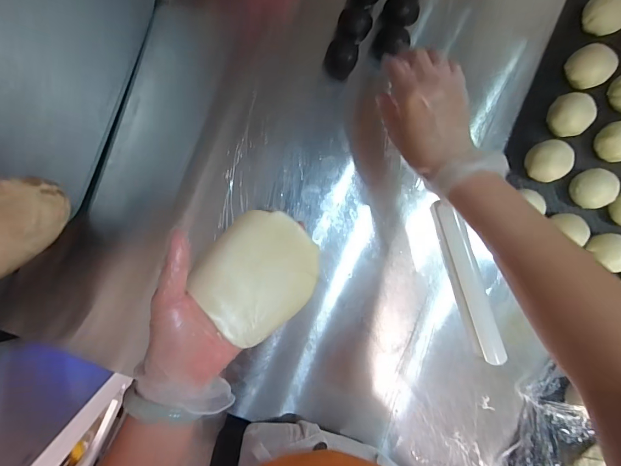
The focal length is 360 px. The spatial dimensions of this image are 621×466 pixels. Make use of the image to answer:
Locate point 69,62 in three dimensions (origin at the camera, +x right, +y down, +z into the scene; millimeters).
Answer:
(-201, -142, 297)

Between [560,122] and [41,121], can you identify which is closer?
[41,121]

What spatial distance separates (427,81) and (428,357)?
350 mm

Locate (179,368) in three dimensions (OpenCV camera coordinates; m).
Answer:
(-0.100, 0.103, 0.271)

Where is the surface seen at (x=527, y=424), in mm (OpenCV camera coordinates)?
(296, 261, 504)

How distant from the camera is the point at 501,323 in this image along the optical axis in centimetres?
52.0

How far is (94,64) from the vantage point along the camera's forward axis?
1.113 ft

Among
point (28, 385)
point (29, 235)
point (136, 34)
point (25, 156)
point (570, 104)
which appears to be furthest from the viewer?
point (28, 385)

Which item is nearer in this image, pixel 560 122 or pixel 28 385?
pixel 560 122

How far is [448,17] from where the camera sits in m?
0.481

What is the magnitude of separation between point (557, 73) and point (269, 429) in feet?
1.914

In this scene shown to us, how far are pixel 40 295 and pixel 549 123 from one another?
755 millimetres

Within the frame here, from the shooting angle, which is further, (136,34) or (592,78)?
(592,78)

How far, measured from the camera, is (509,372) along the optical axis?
0.517m

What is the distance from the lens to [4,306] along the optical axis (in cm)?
49.6

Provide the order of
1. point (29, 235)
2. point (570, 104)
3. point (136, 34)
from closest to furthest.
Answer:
point (29, 235) → point (136, 34) → point (570, 104)

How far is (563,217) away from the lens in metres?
0.495

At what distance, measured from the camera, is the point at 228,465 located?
0.385 metres

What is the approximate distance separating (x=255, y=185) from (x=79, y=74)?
0.207 m

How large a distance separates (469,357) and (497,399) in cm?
7.7

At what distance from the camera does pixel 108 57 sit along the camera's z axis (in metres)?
0.361

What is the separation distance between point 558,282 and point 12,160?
41.2cm

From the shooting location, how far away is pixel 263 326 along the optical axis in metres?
0.308
